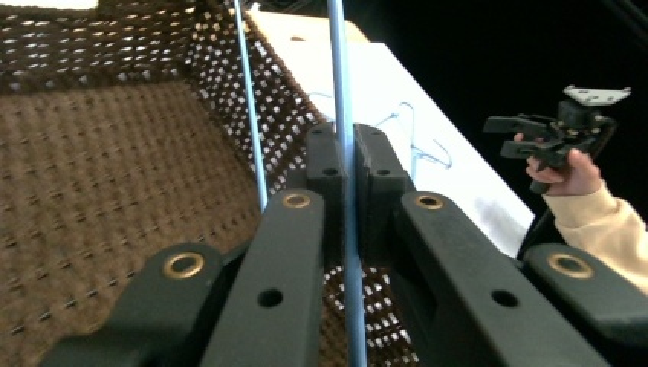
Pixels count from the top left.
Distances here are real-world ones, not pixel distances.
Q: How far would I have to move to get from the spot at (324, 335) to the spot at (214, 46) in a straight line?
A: Around 0.283 m
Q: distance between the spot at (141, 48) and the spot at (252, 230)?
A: Around 0.204 m
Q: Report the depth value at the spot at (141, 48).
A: Around 0.314 m
